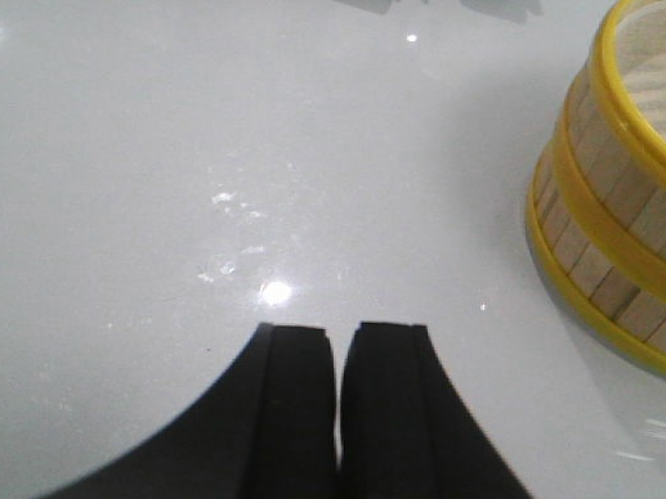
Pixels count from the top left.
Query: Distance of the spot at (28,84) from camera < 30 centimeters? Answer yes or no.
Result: No
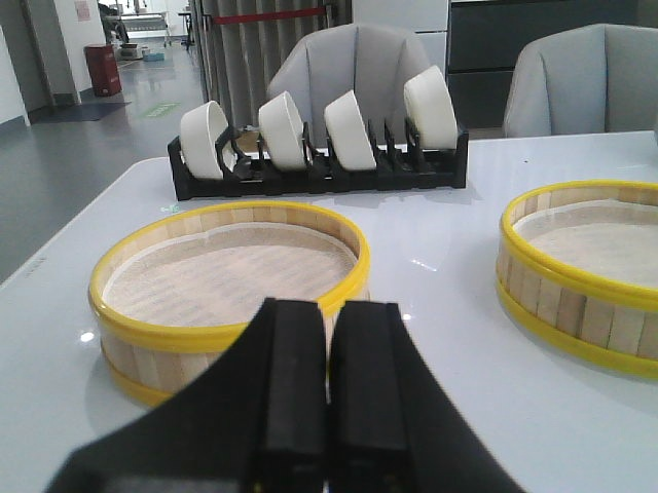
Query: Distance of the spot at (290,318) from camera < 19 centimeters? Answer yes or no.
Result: Yes
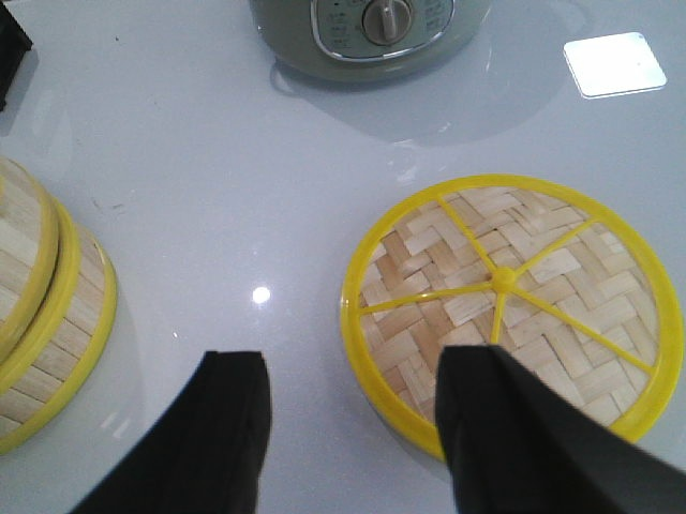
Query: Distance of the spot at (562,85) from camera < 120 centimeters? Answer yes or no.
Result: Yes
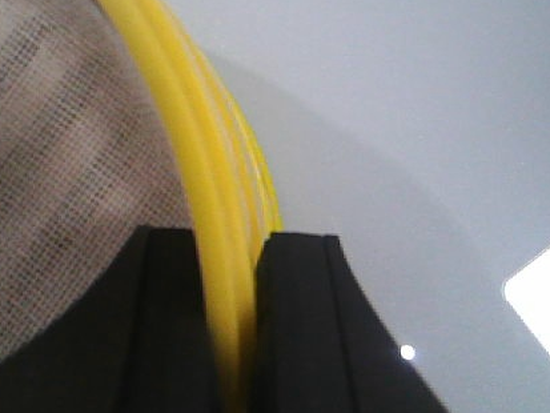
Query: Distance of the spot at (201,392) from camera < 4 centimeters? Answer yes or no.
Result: No
